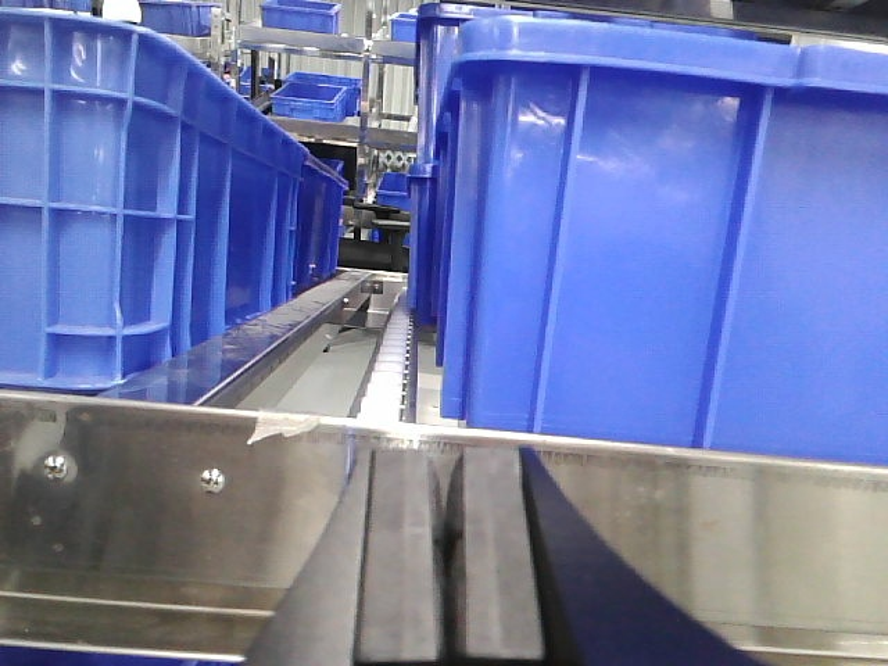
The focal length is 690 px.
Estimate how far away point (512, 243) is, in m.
0.271
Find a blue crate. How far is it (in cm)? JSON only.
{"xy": [670, 243], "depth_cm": 27.0}
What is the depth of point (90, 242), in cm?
30.2
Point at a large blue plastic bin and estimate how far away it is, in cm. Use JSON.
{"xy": [149, 188], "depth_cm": 32.6}
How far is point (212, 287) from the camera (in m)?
0.427
